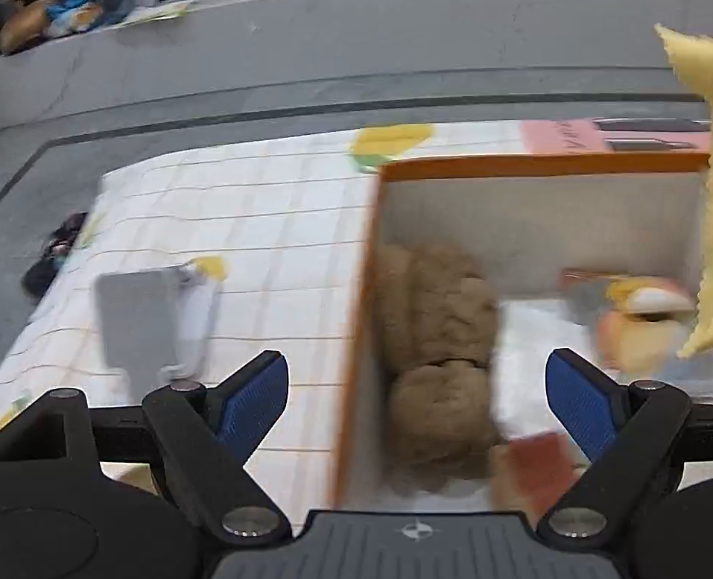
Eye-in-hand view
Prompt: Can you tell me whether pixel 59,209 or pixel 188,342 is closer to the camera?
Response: Pixel 188,342

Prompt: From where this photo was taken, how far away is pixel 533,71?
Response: 5.0 feet

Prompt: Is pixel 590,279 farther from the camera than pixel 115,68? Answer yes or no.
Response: No

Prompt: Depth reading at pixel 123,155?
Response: 5.0 feet

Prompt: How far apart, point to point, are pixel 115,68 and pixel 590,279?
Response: 6.0 feet

